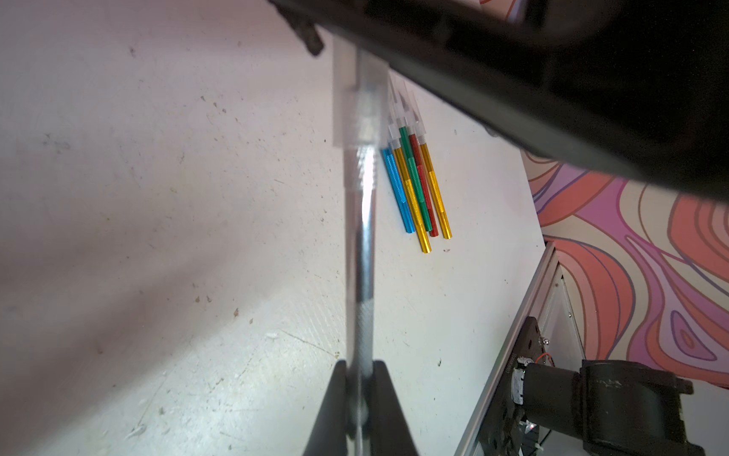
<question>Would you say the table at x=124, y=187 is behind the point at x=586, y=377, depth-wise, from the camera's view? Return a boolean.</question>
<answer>false</answer>
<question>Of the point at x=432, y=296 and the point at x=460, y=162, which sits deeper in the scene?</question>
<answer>the point at x=460, y=162</answer>
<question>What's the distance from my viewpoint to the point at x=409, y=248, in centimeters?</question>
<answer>25.6 centimeters</answer>
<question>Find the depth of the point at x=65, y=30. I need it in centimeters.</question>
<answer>11.2 centimeters</answer>
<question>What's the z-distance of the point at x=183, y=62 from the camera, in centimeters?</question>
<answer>14.2 centimeters</answer>
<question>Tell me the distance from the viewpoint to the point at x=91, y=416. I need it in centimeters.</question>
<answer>11.0 centimeters</answer>
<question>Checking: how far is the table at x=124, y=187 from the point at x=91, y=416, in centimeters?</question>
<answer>8.6 centimeters</answer>
